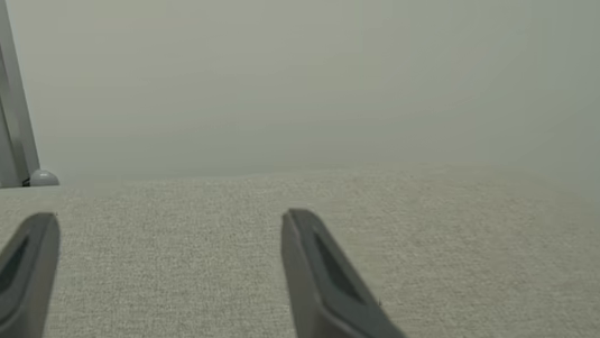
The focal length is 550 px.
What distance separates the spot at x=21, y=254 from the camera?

8.5 cm

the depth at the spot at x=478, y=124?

76.5 cm

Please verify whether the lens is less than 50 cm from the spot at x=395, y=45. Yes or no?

no

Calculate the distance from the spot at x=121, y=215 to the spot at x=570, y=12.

57.5 cm

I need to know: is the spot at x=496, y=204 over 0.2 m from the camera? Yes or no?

yes

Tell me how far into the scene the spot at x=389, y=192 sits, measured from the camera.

43.9 cm

